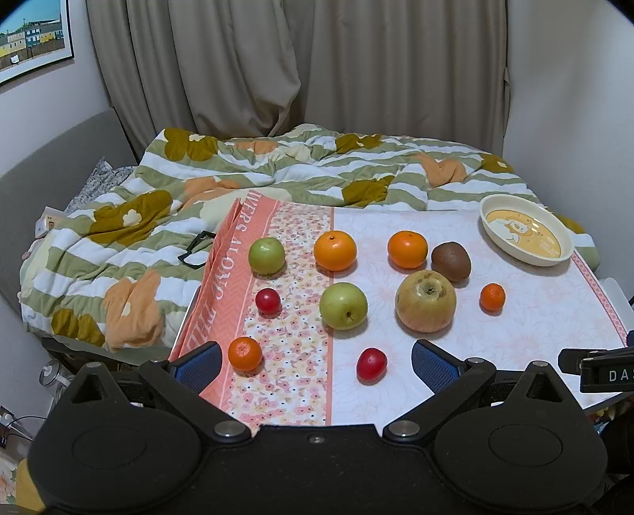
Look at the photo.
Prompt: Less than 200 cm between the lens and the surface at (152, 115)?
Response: Yep.

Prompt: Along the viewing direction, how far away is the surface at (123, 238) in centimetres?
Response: Estimated at 80.9 cm.

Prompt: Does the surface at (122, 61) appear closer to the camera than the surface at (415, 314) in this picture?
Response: Nope.

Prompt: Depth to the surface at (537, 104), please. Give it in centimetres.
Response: Its depth is about 87.6 cm.

